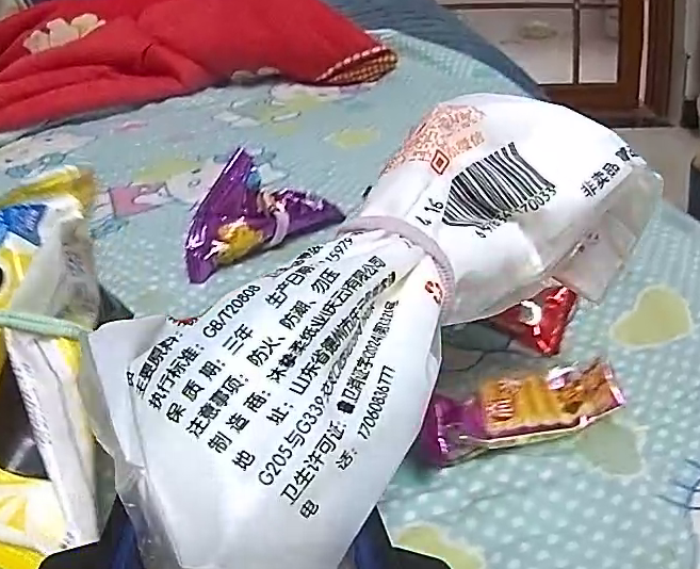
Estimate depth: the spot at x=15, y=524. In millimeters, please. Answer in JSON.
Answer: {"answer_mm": 131}
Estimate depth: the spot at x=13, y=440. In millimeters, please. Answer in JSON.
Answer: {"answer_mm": 144}
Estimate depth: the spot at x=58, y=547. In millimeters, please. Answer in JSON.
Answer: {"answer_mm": 129}
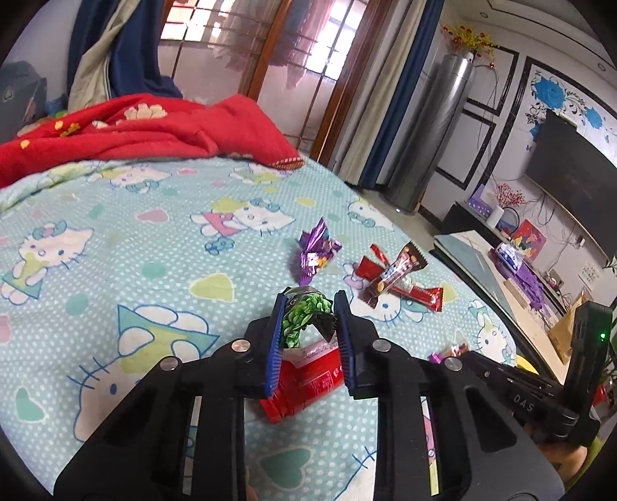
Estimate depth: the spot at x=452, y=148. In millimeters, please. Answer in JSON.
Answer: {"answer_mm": 1992}
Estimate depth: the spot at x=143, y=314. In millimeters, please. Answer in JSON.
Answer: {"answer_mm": 130}
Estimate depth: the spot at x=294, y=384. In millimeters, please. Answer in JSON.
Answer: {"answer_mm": 112}
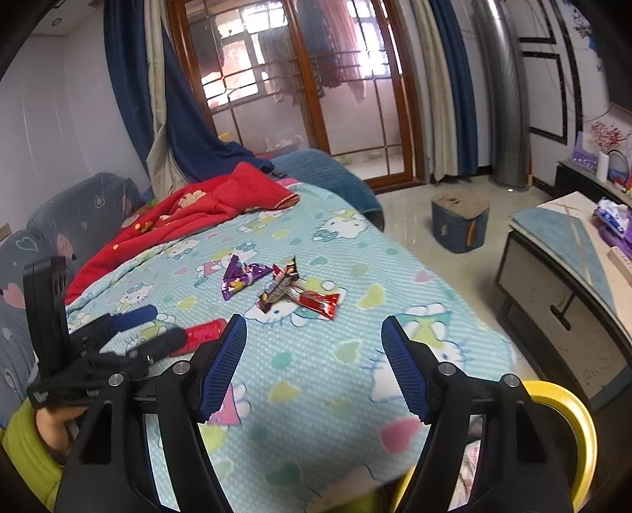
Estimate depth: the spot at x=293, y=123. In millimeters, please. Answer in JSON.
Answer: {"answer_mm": 1645}
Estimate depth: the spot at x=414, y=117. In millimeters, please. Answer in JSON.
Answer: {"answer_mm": 1669}
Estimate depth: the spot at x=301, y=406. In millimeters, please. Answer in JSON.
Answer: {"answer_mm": 189}
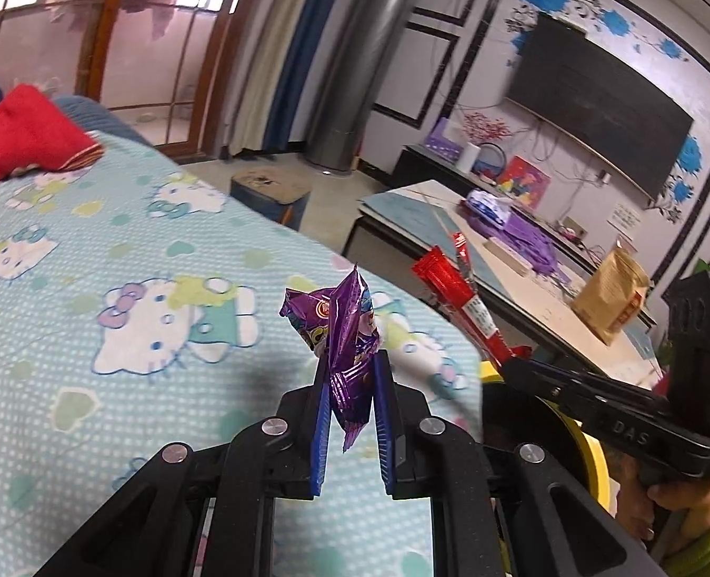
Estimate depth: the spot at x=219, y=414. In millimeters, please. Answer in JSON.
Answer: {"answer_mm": 159}
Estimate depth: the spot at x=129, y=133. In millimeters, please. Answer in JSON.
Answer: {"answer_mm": 678}
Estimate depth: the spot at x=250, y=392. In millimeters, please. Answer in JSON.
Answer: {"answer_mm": 178}
